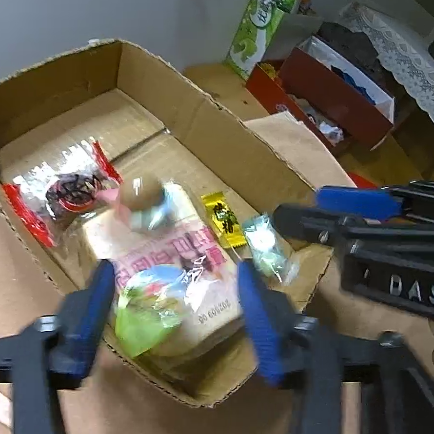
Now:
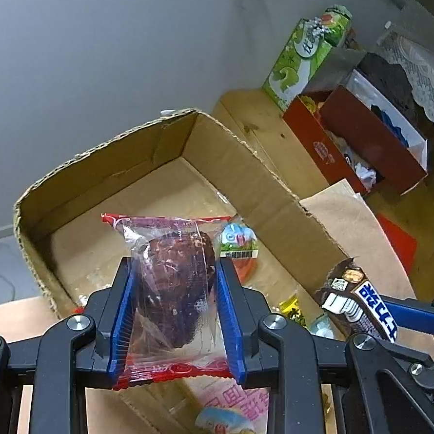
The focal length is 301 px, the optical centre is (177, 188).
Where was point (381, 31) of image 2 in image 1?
[341, 2]
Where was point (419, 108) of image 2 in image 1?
[386, 72]
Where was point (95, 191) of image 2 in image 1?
[35, 111]
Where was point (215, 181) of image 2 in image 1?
[145, 103]
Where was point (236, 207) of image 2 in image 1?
[163, 121]
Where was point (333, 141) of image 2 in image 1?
[295, 102]
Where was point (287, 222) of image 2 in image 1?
[206, 122]
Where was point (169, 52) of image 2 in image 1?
[126, 29]
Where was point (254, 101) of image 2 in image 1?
[216, 73]
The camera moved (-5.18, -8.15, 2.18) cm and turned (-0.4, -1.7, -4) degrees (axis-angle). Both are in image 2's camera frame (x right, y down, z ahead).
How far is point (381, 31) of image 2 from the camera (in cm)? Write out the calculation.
Same point in image 1: (341, 2)
Lens distortion: too large to triangulate
Depth by eye: about 76.5 cm
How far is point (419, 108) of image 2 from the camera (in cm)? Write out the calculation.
Same point in image 1: (386, 72)
Lens distortion: too large to triangulate
Depth by eye: about 78.5 cm
